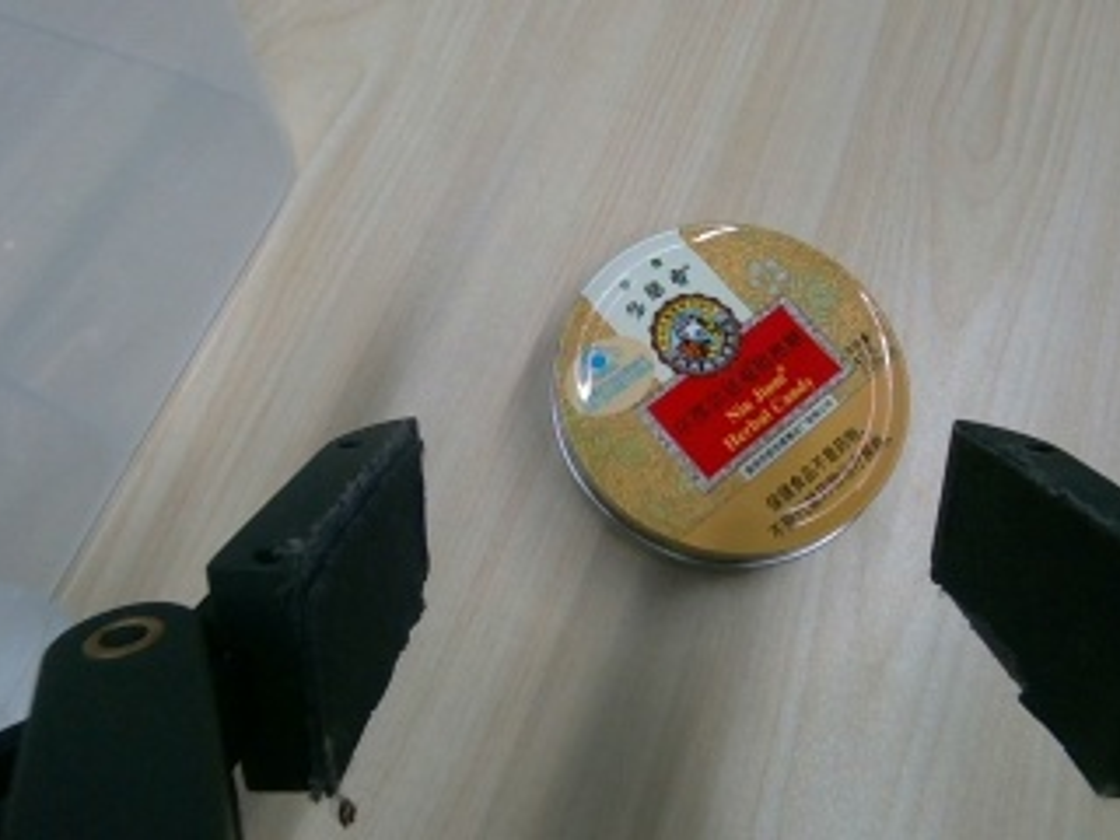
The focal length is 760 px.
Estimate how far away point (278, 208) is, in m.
0.184
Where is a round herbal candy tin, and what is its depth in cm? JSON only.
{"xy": [733, 383], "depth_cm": 14.9}
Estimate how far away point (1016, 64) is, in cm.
21.1
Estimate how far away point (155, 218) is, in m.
0.145
